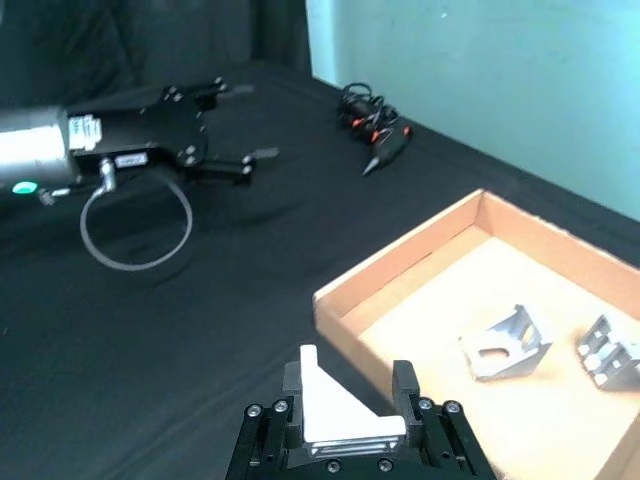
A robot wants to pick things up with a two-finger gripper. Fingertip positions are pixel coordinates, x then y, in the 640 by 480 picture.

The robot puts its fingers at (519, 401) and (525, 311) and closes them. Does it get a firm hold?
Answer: Yes

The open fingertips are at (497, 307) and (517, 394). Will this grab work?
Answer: Yes

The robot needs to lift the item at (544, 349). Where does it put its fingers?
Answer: [[509, 302], [523, 404]]

